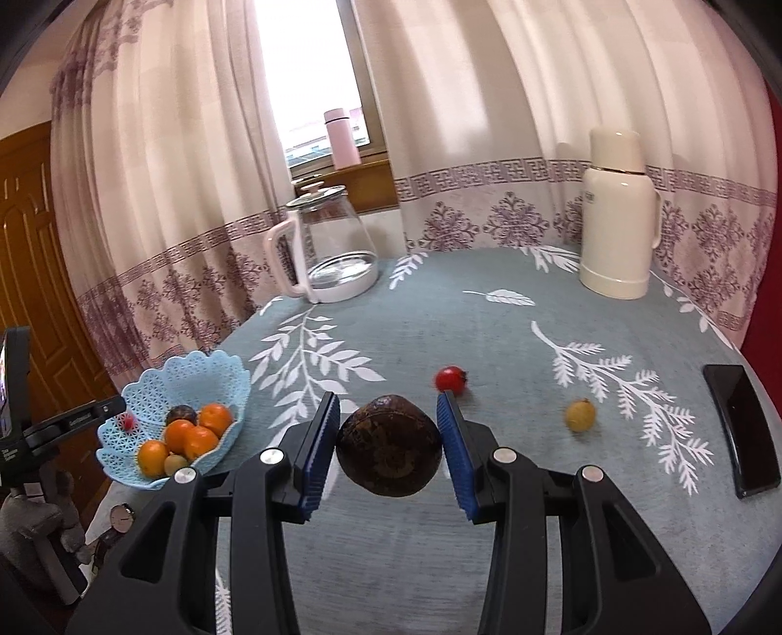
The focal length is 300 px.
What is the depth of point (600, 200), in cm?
31.4
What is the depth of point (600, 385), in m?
0.234
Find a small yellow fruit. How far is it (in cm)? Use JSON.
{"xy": [579, 415], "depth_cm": 20.0}
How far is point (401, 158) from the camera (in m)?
0.547
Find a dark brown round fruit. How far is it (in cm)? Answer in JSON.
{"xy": [389, 446], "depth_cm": 9.8}
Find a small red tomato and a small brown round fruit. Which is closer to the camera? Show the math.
Small red tomato: at (449, 378), depth ≈ 27.6 cm
Small brown round fruit: at (175, 461), depth ≈ 22.2 cm
Compare the depths: 22.2 < 27.6
Closer: small brown round fruit
